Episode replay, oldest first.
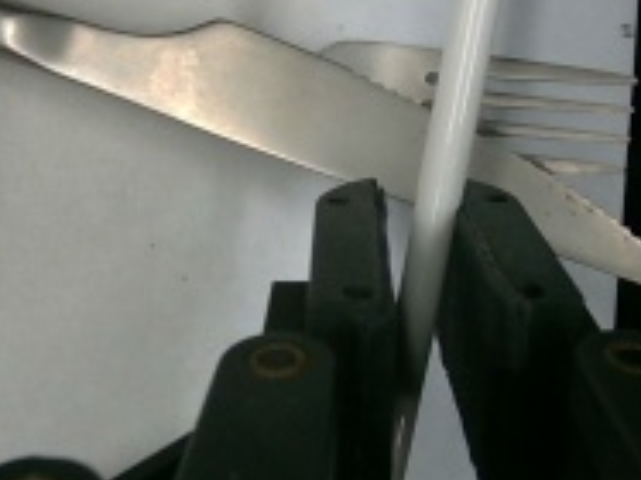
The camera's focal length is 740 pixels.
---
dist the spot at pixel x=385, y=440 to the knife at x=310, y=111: 6.9 centimeters.
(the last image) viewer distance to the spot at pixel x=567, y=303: 7.6 centimeters.
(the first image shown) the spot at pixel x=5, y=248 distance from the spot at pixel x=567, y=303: 11.3 centimeters.
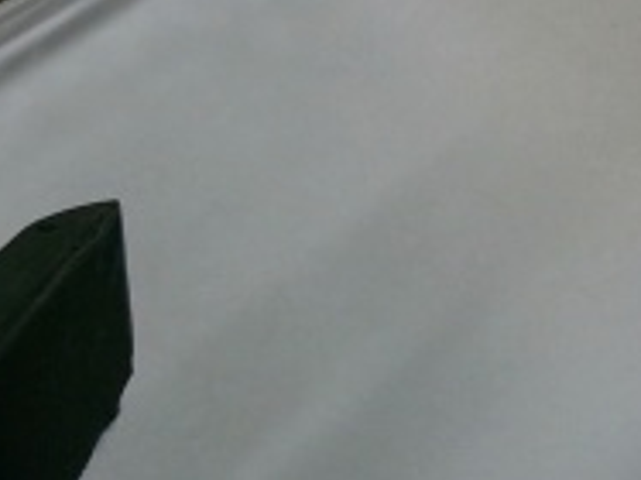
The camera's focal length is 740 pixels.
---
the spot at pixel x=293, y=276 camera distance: 19.2 centimeters.
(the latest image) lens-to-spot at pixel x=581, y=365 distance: 18.3 centimeters.
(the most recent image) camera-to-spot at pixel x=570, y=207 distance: 19.6 centimeters.
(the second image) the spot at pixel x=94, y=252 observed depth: 8.7 centimeters.
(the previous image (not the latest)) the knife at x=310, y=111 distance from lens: 13.2 centimeters.
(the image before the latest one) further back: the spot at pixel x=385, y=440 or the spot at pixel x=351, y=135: The spot at pixel x=351, y=135.
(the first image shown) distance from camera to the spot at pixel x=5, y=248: 14.8 centimeters.
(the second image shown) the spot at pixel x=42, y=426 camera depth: 7.7 centimeters.
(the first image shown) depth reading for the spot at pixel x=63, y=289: 14.9 centimeters.
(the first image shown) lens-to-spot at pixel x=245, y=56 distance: 13.3 centimeters.
